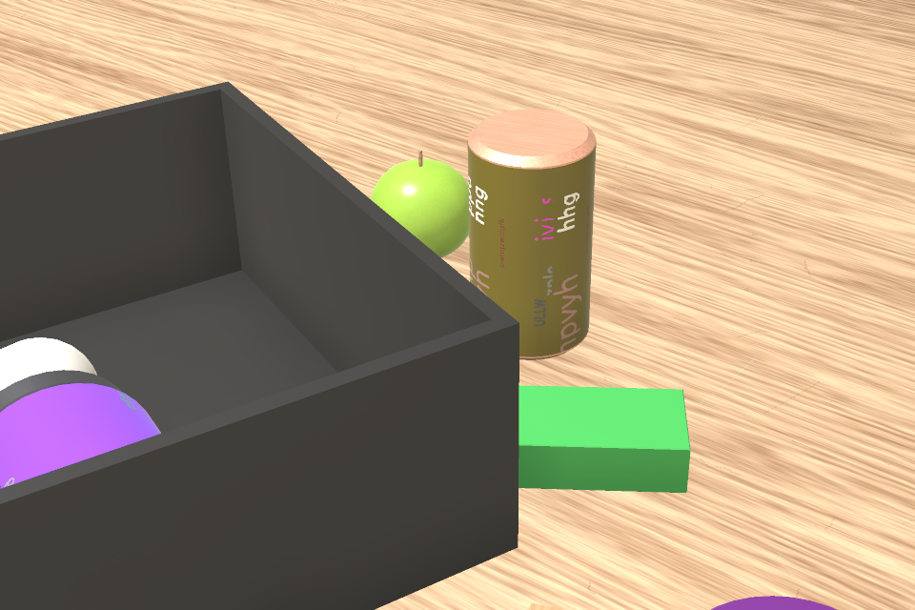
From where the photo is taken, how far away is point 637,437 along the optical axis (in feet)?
2.079

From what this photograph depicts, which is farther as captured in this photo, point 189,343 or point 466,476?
point 189,343

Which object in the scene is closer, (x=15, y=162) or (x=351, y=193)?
(x=351, y=193)

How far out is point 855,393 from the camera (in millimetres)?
705

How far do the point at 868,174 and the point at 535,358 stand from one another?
0.321 meters

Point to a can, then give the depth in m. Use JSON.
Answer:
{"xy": [534, 224], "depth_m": 0.688}

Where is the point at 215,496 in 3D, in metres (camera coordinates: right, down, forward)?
(-0.090, 0.071, 0.505)

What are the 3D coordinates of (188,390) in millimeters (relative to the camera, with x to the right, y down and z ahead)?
(-142, 45, 714)

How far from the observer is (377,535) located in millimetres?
559

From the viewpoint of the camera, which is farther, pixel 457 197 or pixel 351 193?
pixel 457 197

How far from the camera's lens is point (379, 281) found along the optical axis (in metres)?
0.639

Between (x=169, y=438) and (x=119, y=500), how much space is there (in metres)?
0.028

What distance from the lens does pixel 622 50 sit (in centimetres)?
111.7

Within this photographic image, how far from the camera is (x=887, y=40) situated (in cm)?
112.5

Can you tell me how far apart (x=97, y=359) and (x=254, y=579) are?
249 mm

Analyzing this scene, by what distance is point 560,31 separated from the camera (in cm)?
115.6

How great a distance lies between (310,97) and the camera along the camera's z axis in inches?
41.21

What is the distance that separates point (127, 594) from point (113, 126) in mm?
314
